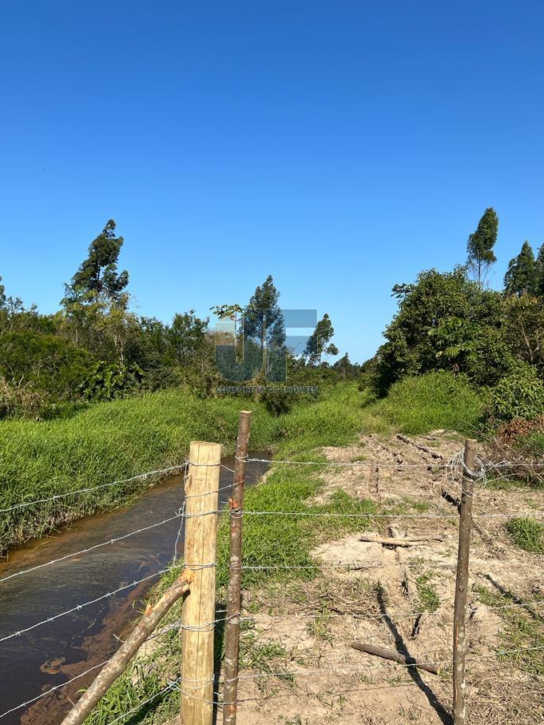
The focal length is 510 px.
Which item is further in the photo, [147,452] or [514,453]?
[147,452]

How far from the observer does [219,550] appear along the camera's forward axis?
578cm

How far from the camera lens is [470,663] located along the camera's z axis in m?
3.63

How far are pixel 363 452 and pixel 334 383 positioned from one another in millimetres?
20203

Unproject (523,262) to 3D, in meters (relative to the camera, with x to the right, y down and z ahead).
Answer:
(18.16, -7.21, 36.94)

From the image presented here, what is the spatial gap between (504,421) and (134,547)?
772cm

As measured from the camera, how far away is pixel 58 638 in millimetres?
5195

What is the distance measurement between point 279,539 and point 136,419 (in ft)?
25.1

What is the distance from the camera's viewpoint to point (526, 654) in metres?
3.71

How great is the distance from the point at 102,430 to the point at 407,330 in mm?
11743

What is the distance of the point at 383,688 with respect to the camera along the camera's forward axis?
11.2ft

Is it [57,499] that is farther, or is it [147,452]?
[147,452]

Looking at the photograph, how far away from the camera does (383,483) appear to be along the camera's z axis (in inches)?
333

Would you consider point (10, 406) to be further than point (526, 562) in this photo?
Yes

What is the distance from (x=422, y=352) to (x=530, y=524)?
40.5 feet

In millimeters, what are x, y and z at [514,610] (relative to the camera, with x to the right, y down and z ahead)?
(1998, 2044, 4291)

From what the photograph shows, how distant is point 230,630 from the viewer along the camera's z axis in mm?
2586

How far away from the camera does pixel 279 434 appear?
640 inches

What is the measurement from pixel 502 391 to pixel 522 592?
7.33 m

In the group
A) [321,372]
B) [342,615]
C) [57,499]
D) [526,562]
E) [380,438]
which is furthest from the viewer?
[321,372]

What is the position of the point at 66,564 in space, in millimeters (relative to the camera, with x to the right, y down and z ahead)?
(-2731, 2686, 6832)

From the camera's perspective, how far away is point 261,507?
7282mm

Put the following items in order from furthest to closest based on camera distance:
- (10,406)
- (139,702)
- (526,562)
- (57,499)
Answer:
1. (10,406)
2. (57,499)
3. (526,562)
4. (139,702)
